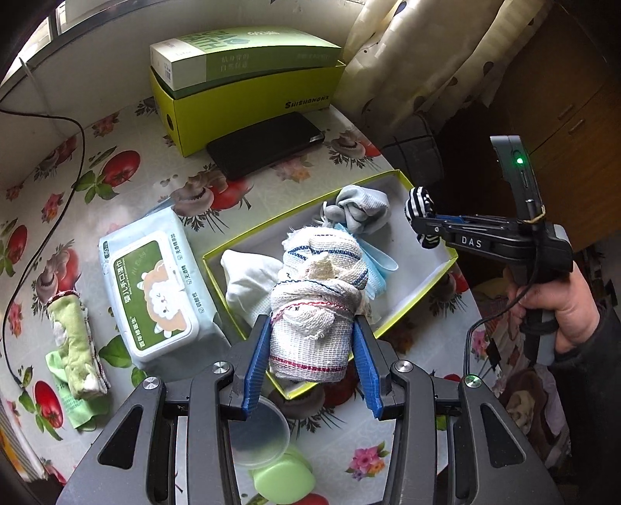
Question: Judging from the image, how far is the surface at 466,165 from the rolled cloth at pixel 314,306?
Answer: 965 millimetres.

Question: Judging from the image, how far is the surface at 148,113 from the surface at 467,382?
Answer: 498 millimetres.

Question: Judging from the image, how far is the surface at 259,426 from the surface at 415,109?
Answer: 558 millimetres.

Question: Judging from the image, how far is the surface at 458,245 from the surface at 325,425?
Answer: 223 millimetres.

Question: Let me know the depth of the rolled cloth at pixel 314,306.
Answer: 102 millimetres.

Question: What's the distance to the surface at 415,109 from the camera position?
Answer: 380 millimetres.

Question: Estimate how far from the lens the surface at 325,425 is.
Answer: 214 millimetres.

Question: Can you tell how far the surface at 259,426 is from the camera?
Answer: 151 millimetres.

